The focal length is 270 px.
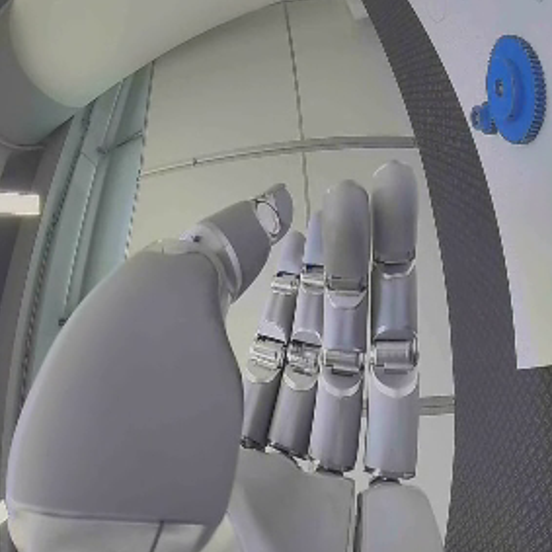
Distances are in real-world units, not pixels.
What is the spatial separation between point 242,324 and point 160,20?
1189mm

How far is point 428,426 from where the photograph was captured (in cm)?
89.9

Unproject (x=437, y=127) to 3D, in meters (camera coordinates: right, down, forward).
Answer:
(0.211, -0.148, 0.297)

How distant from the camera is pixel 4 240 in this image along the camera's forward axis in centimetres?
114.7

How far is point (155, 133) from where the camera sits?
4.397ft

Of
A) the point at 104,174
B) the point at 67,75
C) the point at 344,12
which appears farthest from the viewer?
the point at 104,174

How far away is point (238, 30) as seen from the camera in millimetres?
1404

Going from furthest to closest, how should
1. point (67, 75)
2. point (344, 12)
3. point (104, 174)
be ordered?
1. point (104, 174)
2. point (344, 12)
3. point (67, 75)

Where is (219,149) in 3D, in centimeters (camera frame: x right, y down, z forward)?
(-26.3, -50.5, 123.9)

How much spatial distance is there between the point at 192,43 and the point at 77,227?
1.37 meters

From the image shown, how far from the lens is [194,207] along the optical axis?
1.19 metres

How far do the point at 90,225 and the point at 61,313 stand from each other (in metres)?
0.59

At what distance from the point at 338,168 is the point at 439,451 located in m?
1.01

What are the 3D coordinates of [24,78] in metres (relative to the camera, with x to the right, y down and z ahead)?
(-1.326, -0.939, 0.883)

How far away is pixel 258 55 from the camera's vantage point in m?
1.33

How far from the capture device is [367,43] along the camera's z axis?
1236 millimetres

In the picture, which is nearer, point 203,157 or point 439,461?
point 439,461

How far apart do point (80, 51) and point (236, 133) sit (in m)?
0.91

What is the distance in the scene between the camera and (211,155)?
48.73 inches

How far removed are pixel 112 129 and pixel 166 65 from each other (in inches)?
31.80

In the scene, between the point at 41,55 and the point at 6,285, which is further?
the point at 6,285

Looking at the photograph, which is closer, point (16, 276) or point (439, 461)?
point (439, 461)

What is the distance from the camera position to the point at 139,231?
121.1 centimetres
